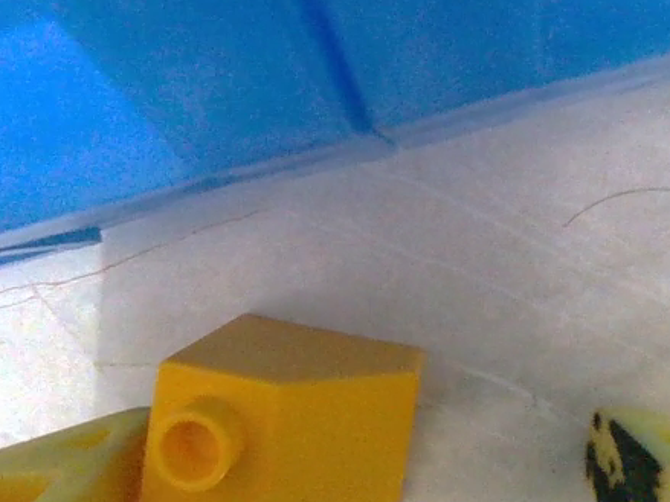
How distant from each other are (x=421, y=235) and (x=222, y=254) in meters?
0.034

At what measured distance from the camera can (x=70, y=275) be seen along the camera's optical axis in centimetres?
10.9

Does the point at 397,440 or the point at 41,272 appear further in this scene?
the point at 41,272

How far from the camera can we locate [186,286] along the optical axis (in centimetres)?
10.5

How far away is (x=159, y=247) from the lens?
10.5cm

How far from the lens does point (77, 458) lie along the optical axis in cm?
7.7

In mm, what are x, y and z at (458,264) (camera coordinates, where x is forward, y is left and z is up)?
(95, -20, -2)

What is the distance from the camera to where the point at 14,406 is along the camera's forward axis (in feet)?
0.374

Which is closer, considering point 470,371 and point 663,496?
point 663,496

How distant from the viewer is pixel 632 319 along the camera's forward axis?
91 millimetres

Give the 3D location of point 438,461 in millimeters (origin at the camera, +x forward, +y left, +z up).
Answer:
(99, -17, -34)

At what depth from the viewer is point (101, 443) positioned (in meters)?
0.081

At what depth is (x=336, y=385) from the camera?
78 mm

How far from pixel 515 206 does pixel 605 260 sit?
0.016 metres

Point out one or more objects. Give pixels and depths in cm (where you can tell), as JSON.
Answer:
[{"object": "blue tray", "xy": [196, 28]}, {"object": "yellow-orange lego", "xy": [272, 455], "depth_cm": 7.3}]

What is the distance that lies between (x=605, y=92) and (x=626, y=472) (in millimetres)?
55

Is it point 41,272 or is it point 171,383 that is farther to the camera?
point 41,272
